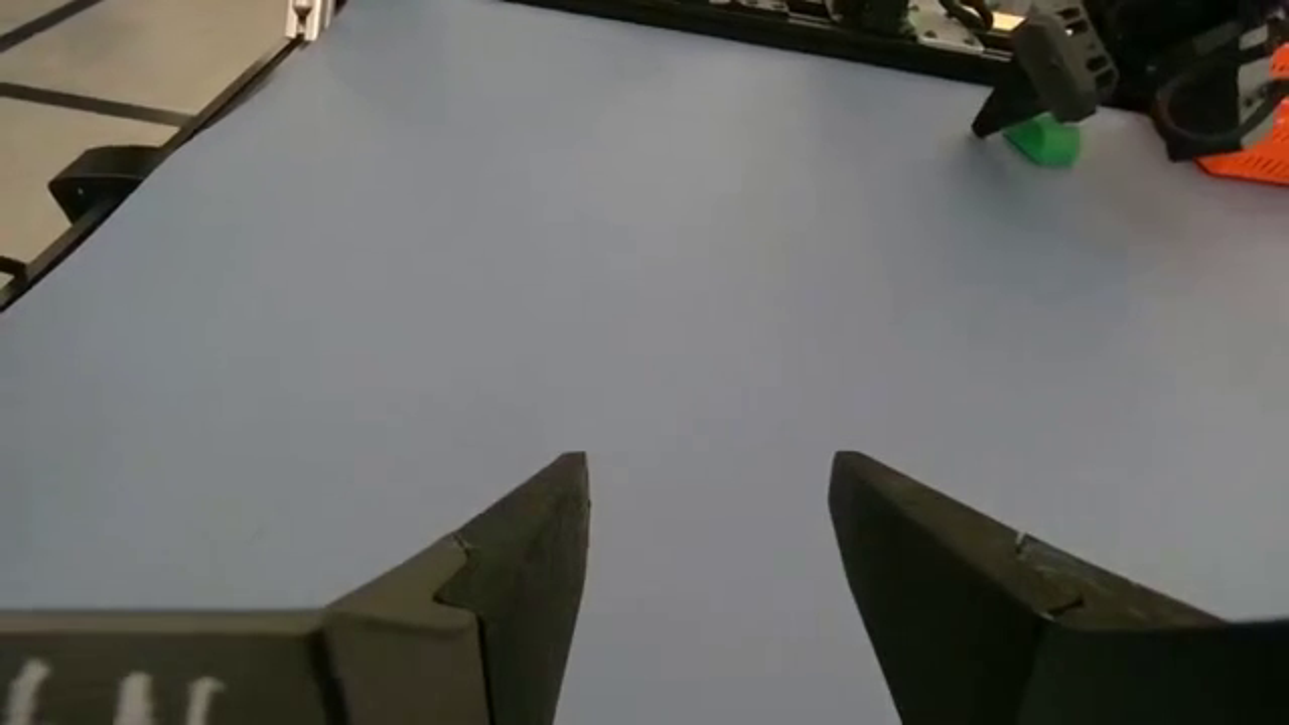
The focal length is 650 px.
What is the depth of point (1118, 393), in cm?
26.9
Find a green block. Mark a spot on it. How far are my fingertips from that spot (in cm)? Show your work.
Where the fingertips would meet: at (709, 474), depth ≈ 10.9 cm
Green block: at (1044, 139), depth ≈ 39.5 cm
Forward = object depth - fingertip depth = 39.5 - 10.9 = 28.6 cm
Right of the fingertips ≈ 23.3 cm
Down from the fingertips ≈ -15.6 cm
Total distance = sqrt(forward^2 + right^2 + down^2) = sqrt(28.6^2 + 23.3^2 + (-15.6)^2) = 40.1 cm
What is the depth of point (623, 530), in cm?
19.8
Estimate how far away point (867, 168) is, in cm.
37.0
